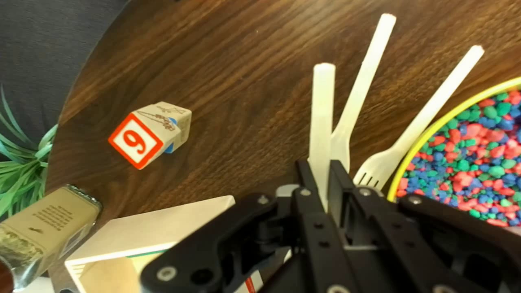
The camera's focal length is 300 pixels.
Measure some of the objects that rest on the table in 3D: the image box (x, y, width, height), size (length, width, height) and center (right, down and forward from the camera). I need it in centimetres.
- wooden alphabet block: [109, 105, 73, 65], [3.3, 3.3, 6.0], [-7.7, -1.3, 22.9] cm

